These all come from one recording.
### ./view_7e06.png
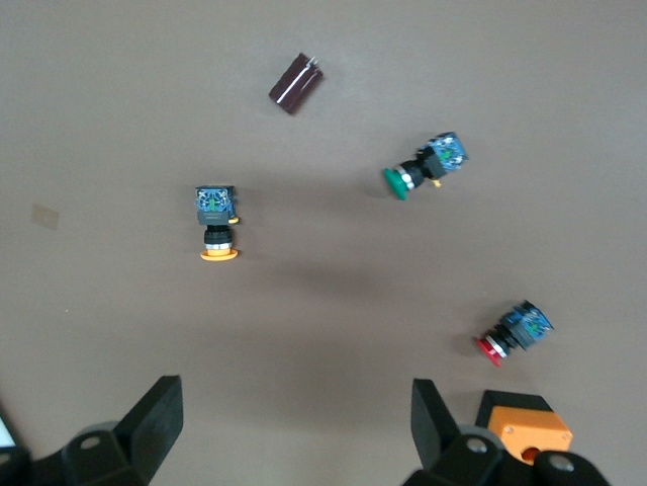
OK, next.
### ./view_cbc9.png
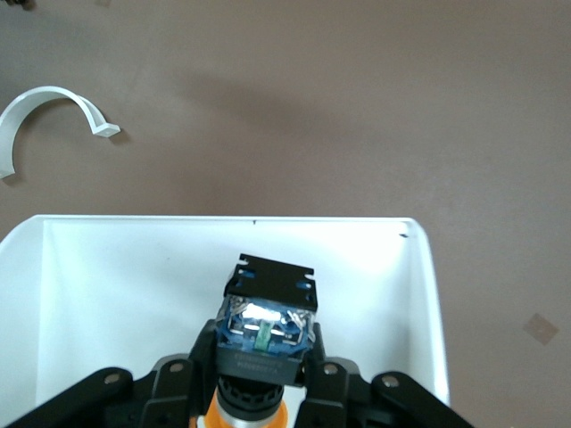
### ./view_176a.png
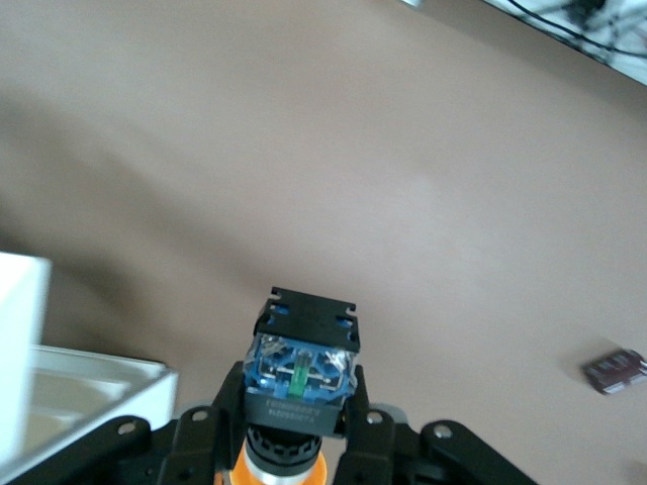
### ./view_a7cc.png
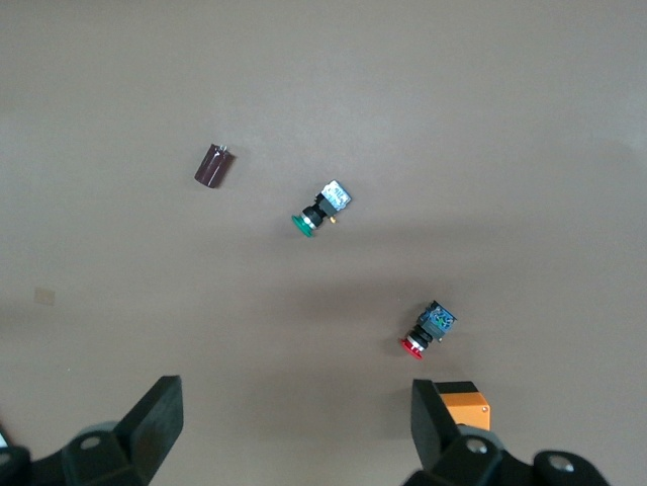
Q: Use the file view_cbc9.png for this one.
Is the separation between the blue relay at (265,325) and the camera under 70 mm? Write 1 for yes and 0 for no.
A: 0
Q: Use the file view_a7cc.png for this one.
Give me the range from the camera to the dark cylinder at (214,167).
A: 504 mm.
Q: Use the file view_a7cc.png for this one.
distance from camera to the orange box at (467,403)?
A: That's 516 mm.
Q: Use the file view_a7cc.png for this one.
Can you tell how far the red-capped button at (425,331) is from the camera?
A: Its depth is about 535 mm.
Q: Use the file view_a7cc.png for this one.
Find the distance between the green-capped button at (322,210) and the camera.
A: That's 512 mm.
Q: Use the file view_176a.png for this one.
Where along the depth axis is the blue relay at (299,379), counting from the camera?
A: It's roughly 123 mm from the lens.
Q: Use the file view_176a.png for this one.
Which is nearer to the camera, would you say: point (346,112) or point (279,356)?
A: It's point (279,356).
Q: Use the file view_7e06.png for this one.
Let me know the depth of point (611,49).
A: Point (611,49) sits about 381 mm away.
